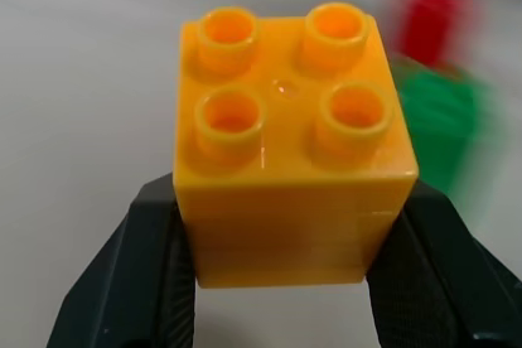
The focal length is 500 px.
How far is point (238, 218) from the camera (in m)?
0.075
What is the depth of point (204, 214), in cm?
7.5
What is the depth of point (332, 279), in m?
0.087
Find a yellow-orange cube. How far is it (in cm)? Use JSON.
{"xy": [296, 169], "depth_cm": 7.0}
